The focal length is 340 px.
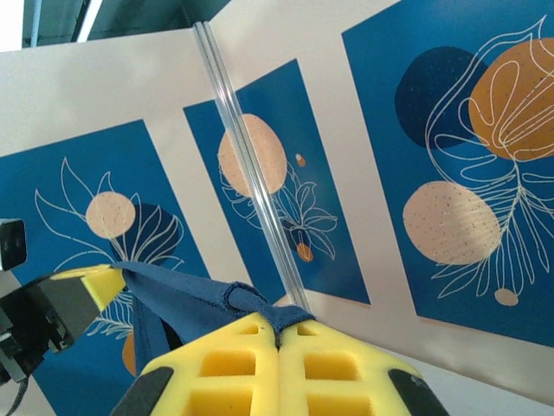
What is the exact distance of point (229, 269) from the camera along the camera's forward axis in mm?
930

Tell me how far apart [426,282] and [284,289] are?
1.506 feet

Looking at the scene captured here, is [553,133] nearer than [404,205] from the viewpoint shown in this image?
Yes

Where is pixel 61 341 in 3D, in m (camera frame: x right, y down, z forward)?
(-0.188, 0.118, 0.297)

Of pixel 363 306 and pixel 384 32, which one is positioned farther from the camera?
pixel 363 306

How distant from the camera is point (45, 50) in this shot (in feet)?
2.23

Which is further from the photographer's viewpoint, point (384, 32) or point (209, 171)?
point (209, 171)

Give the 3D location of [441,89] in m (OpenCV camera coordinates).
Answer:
(0.263, -0.187, 0.535)

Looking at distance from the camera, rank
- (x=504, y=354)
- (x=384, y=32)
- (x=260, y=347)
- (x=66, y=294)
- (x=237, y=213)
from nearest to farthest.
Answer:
(x=260, y=347), (x=66, y=294), (x=384, y=32), (x=504, y=354), (x=237, y=213)

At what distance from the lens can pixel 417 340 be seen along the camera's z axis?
789mm

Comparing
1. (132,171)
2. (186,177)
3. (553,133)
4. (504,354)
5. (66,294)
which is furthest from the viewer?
(186,177)

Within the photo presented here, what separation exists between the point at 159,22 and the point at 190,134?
4.82 meters

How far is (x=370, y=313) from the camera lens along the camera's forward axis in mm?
871

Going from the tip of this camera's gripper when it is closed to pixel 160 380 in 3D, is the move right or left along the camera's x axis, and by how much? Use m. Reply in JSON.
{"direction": "left", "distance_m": 0.022}

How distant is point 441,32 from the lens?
0.50m

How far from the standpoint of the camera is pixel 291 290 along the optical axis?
1058 mm

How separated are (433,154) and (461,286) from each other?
0.865ft

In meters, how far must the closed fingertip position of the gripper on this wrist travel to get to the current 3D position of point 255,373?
0.03

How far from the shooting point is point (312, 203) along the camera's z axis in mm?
868

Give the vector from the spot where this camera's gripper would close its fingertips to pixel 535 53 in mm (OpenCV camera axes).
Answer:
(334, -233, 341)

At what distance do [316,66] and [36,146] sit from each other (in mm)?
582

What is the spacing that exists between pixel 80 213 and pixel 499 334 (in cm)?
86.2

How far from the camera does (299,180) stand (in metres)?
0.87

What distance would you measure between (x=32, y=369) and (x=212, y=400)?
11.86 inches

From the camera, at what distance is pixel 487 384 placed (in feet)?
2.24

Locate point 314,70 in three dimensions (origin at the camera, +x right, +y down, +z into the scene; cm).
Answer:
(8.1, -28.3, 69.9)

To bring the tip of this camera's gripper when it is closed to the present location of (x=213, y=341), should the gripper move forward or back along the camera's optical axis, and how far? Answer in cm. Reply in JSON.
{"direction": "back", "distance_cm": 2.0}
